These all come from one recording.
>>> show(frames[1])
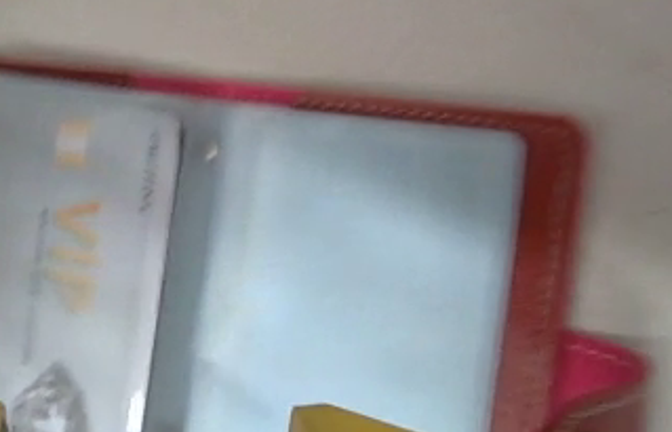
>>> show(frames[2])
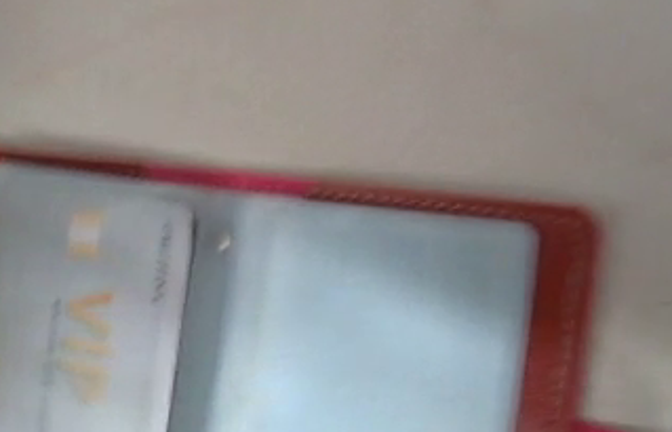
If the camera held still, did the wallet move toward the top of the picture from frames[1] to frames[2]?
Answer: no
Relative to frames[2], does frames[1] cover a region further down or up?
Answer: down
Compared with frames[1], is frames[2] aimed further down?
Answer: no
